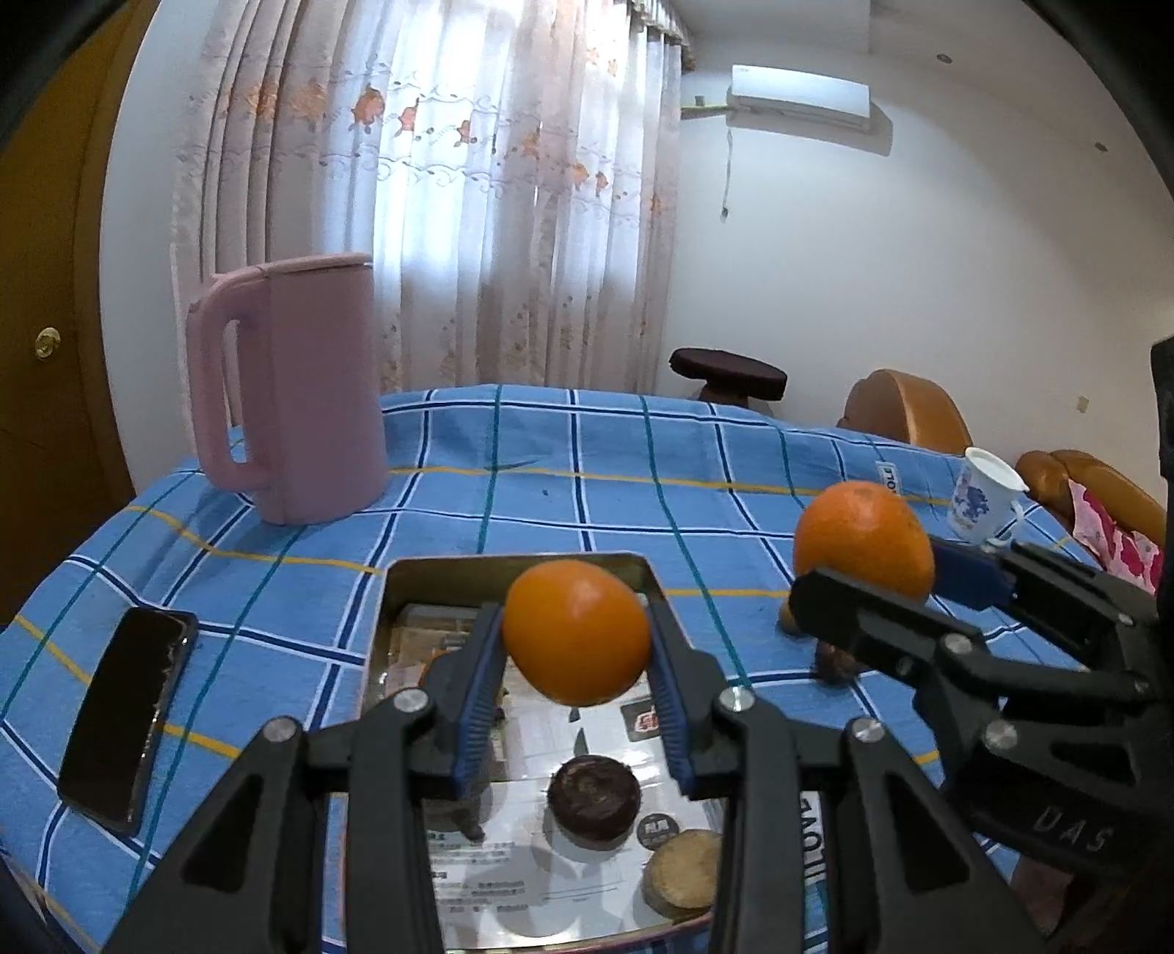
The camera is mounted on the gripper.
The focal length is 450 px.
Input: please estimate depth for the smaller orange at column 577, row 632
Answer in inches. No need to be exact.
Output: 4 in.
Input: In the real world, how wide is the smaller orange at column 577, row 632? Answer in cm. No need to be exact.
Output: 3 cm.
